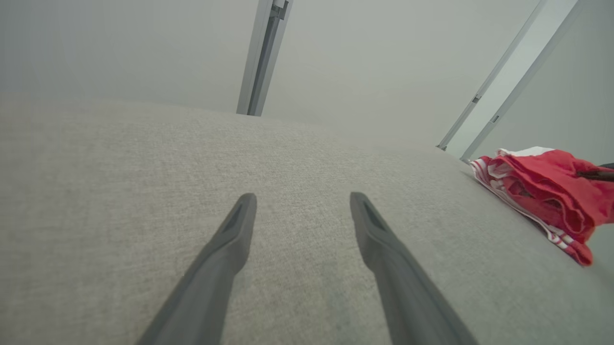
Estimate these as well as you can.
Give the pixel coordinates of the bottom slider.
I can't see the bottom slider here.
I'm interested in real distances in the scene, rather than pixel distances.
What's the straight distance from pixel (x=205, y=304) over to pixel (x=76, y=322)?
5.1 centimetres
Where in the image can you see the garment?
(x=541, y=187)
